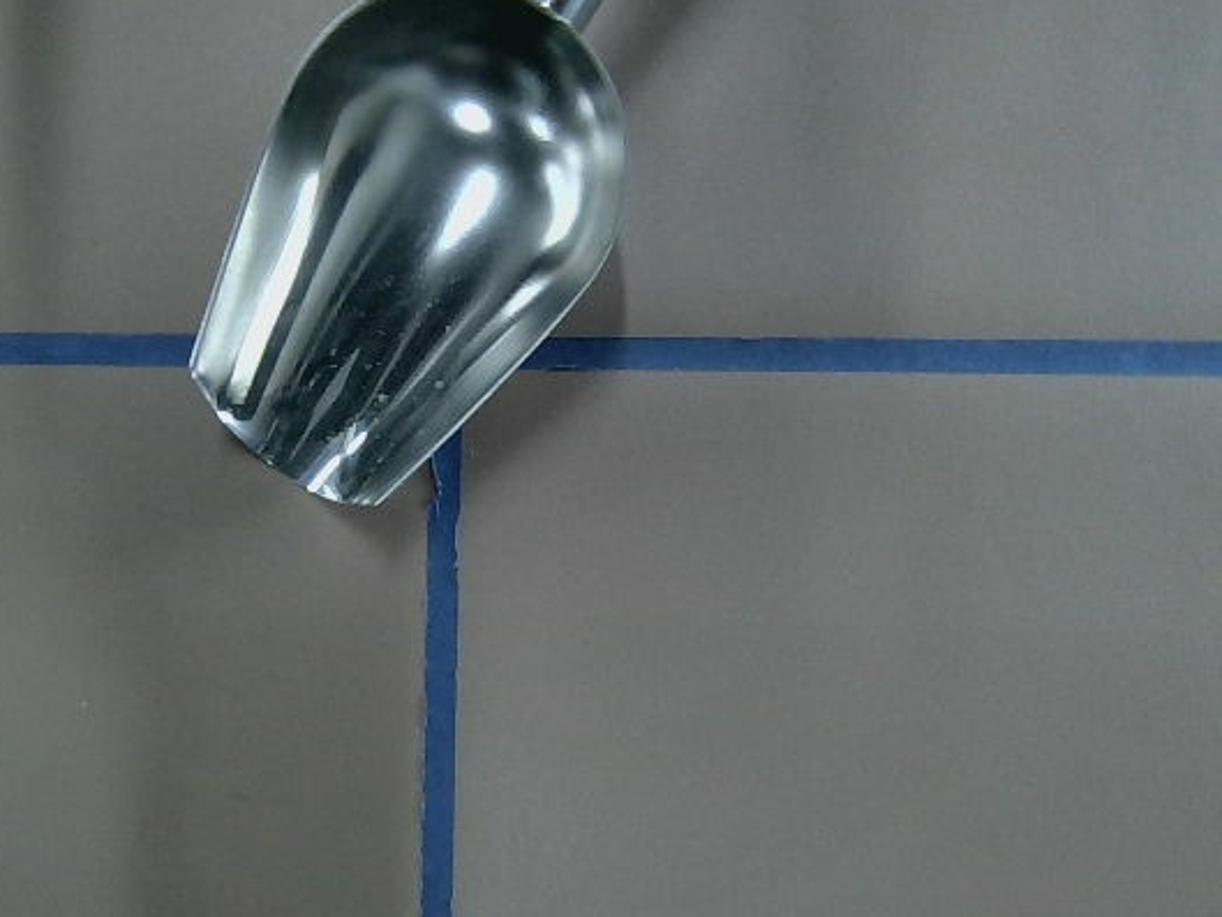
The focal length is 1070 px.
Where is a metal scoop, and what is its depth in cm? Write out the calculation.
Position in the image: (428, 213)
Opposite edges: (268, 147), (591, 276)
Size in pixels = √((591 - 268)² + (276 - 147)²) = 348 px
Physical size ≈ 9.6 cm
Distance = focal length · physical size / size in pixels = 1070 · 9.6 / 348 = 29.5 cm
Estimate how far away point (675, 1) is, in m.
0.318
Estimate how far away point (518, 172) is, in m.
0.296
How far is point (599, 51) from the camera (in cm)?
32.0
